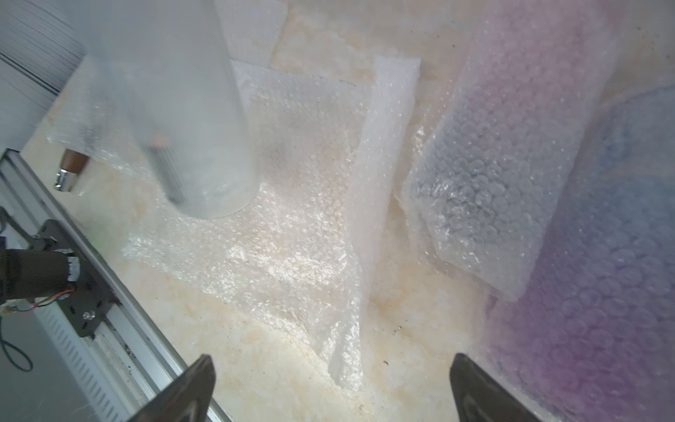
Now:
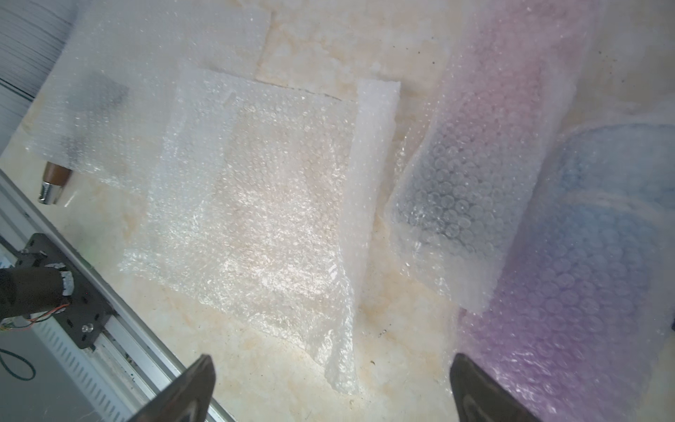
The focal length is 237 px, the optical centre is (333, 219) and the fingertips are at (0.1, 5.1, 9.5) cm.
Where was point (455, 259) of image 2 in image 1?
[487, 230]
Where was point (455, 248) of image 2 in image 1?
[486, 218]
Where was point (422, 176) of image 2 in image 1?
[445, 144]
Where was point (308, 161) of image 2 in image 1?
[321, 146]
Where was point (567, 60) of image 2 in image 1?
[610, 17]
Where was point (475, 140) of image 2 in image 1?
[508, 100]
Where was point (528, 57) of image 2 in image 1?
[567, 12]
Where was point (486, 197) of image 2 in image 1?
[522, 162]
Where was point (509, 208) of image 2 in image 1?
[549, 176]
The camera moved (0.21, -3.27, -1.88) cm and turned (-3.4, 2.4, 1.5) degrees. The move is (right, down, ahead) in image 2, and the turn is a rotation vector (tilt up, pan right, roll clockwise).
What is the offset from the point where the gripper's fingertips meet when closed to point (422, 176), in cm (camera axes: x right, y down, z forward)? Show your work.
Same point in image 1: (445, 144)
Lens distortion: small
Corrected for the turn = (445, 144) rotated by (3.4, -2.4, -1.5) degrees = (433, 127)
Disparity in y = 127 - 176 = -49 px
Pixels from centre = 127 - 219 = -92 px
Depth = (focal length · move down - pixels from centre · move ahead) / disparity = (237 · (-3.27) - (-92) · (-1.88)) / (-49) = (-774.99 - 172.96) / (-49) = -947.95 / (-49) = 19.3 cm
Right of the camera ≈ 7.2 cm
Down from the camera ≈ -3.2 cm
From the fingertips = (right, down, depth) - fingertips = (7.2, -3.2, 19.3) - (0.1, 5.1, 9.5) = (7.1, -8.3, 9.8) cm
Between the fingers? no
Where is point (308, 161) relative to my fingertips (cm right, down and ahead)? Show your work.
Same point in image 1: (321, 146)
Lens distortion: small
Corrected for the turn = (321, 146) rotated by (3.4, -2.4, -1.5) degrees = (309, 131)
Disparity in y = 131 - 161 = -30 px
Pixels from centre = 131 - 219 = -88 px
Depth = (focal length · move down - pixels from centre · move ahead) / disparity = (237 · (-3.27) - (-88) · (-1.88)) / (-30) = (-774.99 - 165.44) / (-30) = -940.43 / (-30) = 31.3 cm
Right of the camera ≈ -3.3 cm
Down from the camera ≈ -7.1 cm
From the fingertips = (right, down, depth) - fingertips = (-3.3, -7.1, 31.3) - (0.1, 5.1, 9.5) = (-3.4, -12.2, 21.8) cm
Between the fingers? no
